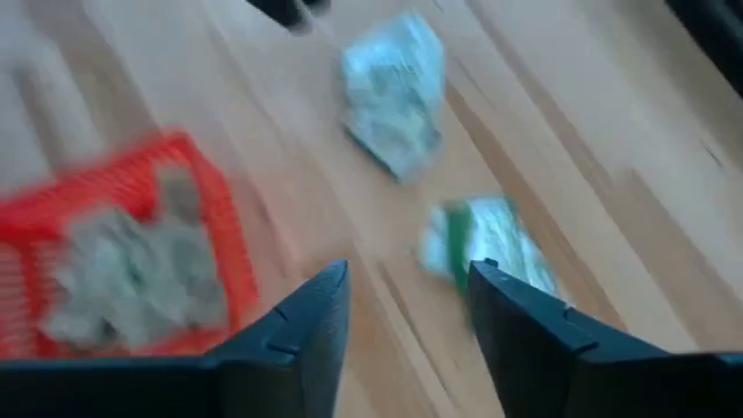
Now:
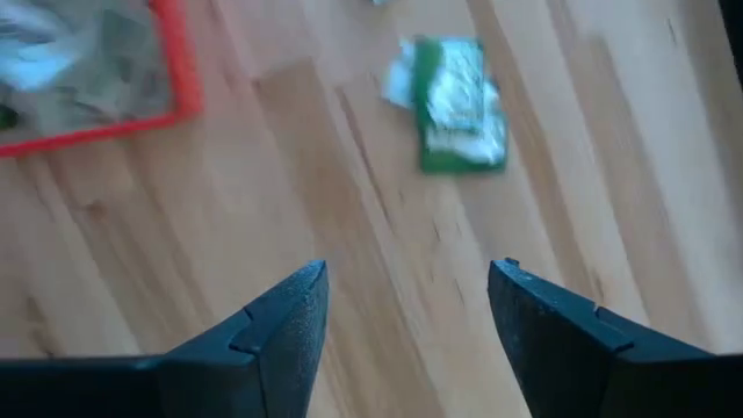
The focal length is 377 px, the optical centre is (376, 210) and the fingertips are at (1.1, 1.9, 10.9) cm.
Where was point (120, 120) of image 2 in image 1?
[187, 326]
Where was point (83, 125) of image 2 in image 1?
[159, 336]
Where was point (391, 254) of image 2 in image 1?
out of view
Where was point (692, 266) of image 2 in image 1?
out of view
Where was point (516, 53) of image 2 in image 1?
[549, 208]
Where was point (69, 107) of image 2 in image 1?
[149, 325]
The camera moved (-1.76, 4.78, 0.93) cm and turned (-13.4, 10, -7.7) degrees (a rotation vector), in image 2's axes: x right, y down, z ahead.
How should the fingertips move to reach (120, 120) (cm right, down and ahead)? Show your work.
Match in image 1: (187, 326)
Lens distortion: small
Without the rotation = (187, 326) rotated by (13.4, -10, 7.7) degrees = (96, 210)
Parallax in y = 210 − 120 = 90 px
Pixels from centre = 210 − 210 = 0 px
Depth = (focal length × move down − pixels from centre × move ahead) / parallax = (377 × 4.78 − 0 × 0.93) / 90 = (1802.06 − 0) / 90 = 1802.06 / 90 = 20.0 cm
Right of the camera ≈ -13.8 cm
Down from the camera ≈ -4.8 cm
From the fingertips = (right, down, depth) − fingertips = (-13.8, -4.8, 20.0) − (1.1, 1.9, 10.9) = (-14.9, -6.7, 9.1) cm
Is that point where the fingertips would close? no
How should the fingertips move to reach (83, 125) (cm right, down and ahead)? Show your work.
Match in image 1: (159, 336)
Lens distortion: small
Without the rotation = (159, 336) rotated by (13.4, -10, 7.7) degrees = (62, 217)
Parallax in y = 217 − 125 = 92 px
Pixels from centre = 217 − 210 = 7 px
Depth = (focal length × move down − pixels from centre × move ahead) / parallax = (377 × 4.78 − 7 × 0.93) / 92 = (1802.06 − 6.51) / 92 = 1795.55 / 92 = 19.5 cm
Right of the camera ≈ -15.4 cm
Down from the camera ≈ -4.4 cm
From the fingertips = (right, down, depth) − fingertips = (-15.4, -4.4, 19.5) − (1.1, 1.9, 10.9) = (-16.5, -6.3, 8.6) cm
Is that point where the fingertips would close? no
